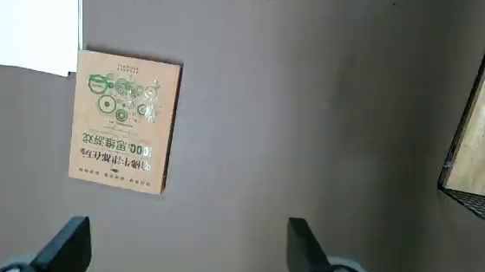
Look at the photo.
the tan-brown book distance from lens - 56.7 cm
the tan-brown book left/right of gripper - left
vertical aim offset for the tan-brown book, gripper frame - up by 2.9 cm
